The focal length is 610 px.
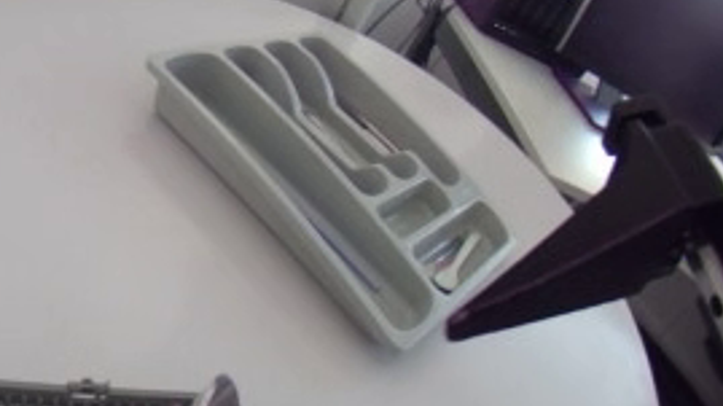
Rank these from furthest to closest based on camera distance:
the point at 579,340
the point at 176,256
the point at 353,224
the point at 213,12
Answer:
the point at 213,12 → the point at 579,340 → the point at 353,224 → the point at 176,256

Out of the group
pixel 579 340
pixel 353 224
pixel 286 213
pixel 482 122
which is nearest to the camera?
pixel 286 213

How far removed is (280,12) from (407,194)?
41.9 centimetres

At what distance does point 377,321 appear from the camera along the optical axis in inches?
19.12

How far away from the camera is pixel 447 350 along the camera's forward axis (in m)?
0.558

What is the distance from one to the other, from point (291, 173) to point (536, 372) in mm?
326

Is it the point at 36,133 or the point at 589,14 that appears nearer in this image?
the point at 36,133

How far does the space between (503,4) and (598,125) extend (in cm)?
33.3

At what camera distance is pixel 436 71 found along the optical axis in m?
1.557

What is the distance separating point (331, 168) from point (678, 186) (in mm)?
440

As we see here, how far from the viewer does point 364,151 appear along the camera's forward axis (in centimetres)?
69.7

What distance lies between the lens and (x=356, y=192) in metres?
0.572

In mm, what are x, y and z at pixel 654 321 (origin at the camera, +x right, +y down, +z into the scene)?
(1167, 408, 2156)

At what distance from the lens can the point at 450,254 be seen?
0.657 meters

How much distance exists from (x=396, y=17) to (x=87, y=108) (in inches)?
46.05

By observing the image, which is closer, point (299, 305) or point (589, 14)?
point (299, 305)

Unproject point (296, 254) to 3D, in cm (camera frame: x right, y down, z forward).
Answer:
(-5.6, 4.5, 53.1)

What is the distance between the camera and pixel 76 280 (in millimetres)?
406

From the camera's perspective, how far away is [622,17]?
3.782 feet

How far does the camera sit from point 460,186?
0.693 meters

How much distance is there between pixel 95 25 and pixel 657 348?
7.516ft

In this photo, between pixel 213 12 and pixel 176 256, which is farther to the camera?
pixel 213 12

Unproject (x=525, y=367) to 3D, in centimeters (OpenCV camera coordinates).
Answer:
(17.7, 16.2, 60.5)
